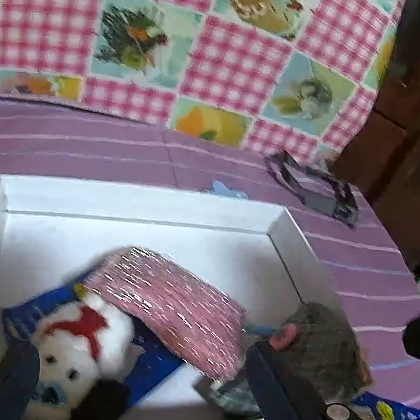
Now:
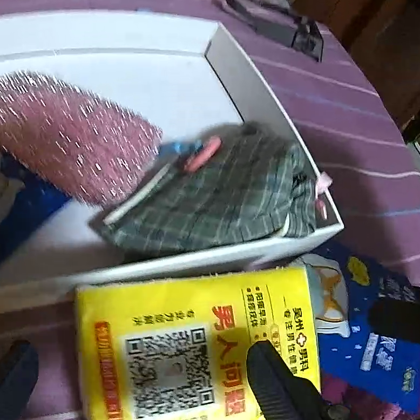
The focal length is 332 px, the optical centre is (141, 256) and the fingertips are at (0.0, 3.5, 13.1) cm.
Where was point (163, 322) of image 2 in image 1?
out of view
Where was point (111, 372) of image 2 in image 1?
out of view
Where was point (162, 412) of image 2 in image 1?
out of view
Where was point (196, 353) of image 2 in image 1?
out of view
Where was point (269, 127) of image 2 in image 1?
[326, 311]
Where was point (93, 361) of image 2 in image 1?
out of view
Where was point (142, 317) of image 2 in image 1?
out of view
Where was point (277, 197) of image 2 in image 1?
[338, 374]
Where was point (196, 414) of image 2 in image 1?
out of view
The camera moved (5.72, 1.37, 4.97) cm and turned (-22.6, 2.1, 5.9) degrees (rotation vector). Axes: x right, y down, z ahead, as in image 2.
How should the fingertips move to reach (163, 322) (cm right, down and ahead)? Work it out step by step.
In image 1: out of view, so can't triangulate
Depth by eye ≈ 11.8 cm
Right of the camera = (x − centre x) × depth / focal length = (163 − 141) × 11.8 / 332 = 0.8 cm
Down from the camera = (y − centre y) × depth / focal length = (322 − 256) × 11.8 / 332 = 2.3 cm
From the fingertips = (right, down, depth) − fingertips = (0.8, 2.3, 11.8) − (0.0, 3.5, 13.1) = (0.8, -1.2, -1.3) cm
Between the fingers? maybe
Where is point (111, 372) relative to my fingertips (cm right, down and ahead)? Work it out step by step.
In image 1: out of view, so can't triangulate
Depth by eye ≈ 11.1 cm
Right of the camera ≈ -1.0 cm
Down from the camera ≈ 4.1 cm
From the fingertips = (right, down, depth) − fingertips = (-1.0, 4.1, 11.1) − (0.0, 3.5, 13.1) = (-1.0, 0.6, -2.0) cm
Between the fingers? yes
